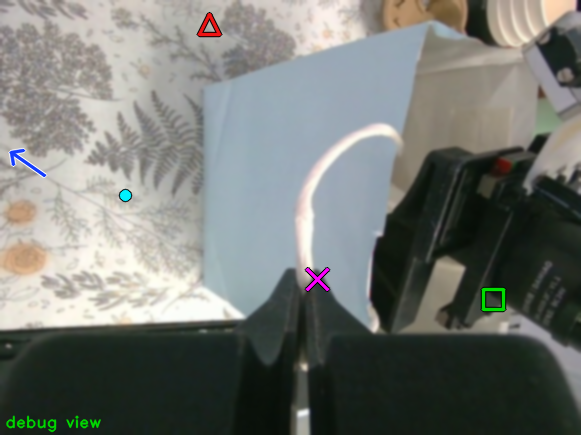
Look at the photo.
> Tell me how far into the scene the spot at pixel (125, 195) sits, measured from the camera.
Somewhere near 37.1 centimetres.
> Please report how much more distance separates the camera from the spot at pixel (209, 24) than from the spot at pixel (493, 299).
I'd say 19.5 centimetres.
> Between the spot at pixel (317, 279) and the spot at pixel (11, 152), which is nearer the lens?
The spot at pixel (317, 279) is closer.
